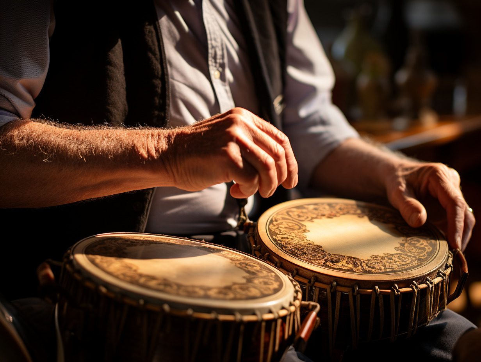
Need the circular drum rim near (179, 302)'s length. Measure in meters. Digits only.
0.178

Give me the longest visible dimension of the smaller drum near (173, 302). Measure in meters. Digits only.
0.195

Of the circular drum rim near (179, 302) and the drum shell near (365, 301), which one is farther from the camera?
drum shell

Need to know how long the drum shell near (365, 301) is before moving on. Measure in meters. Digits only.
0.182

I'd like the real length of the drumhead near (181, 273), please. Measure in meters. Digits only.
0.184

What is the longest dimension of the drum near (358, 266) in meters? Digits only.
0.206

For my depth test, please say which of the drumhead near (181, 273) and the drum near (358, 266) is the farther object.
drum

